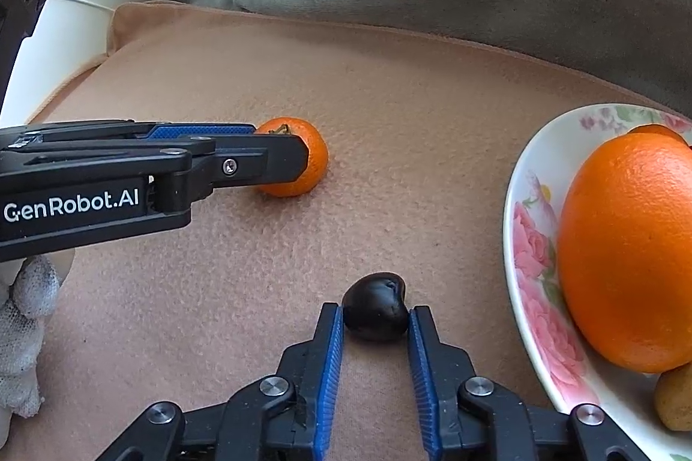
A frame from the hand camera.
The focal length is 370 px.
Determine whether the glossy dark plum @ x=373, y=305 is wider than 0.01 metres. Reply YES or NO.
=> YES
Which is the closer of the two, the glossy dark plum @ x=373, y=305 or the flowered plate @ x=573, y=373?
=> the flowered plate
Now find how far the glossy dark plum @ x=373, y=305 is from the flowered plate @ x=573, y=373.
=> 2.6 inches
